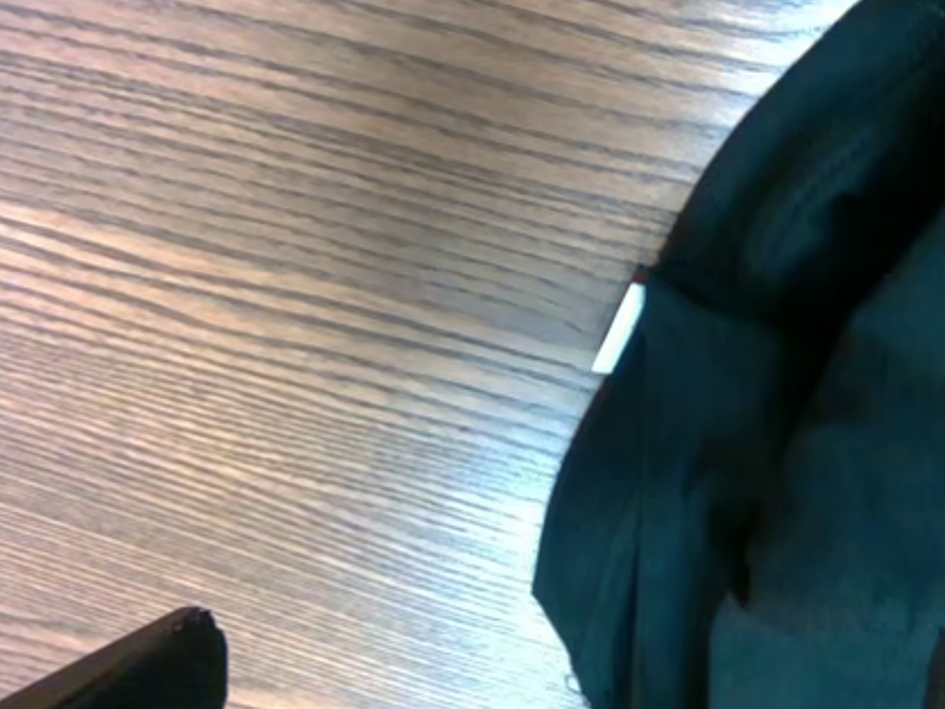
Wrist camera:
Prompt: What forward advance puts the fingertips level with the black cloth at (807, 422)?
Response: 9.4 centimeters.

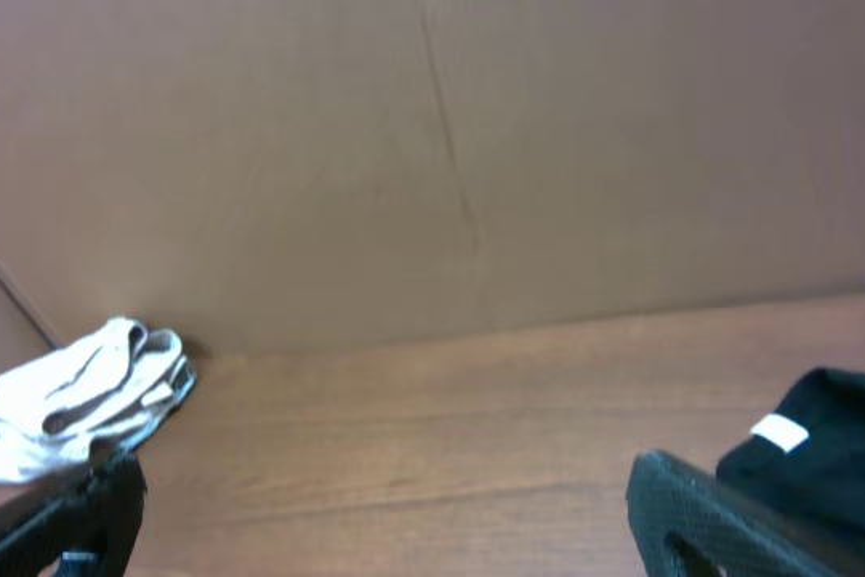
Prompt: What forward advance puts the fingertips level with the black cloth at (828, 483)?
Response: 20.5 centimeters.

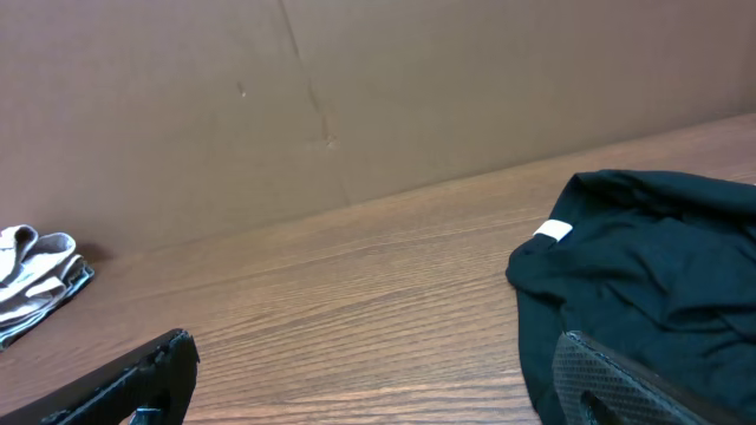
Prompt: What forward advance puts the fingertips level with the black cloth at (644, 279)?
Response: 17.1 centimeters.

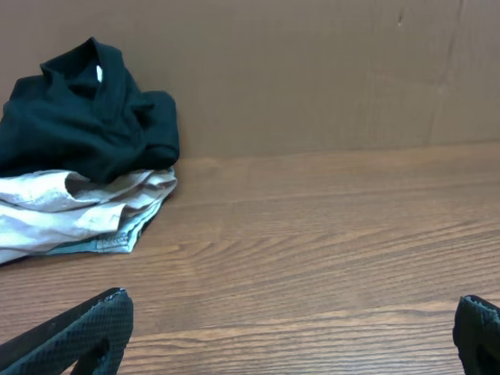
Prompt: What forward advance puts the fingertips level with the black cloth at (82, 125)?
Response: 28.1 centimeters.

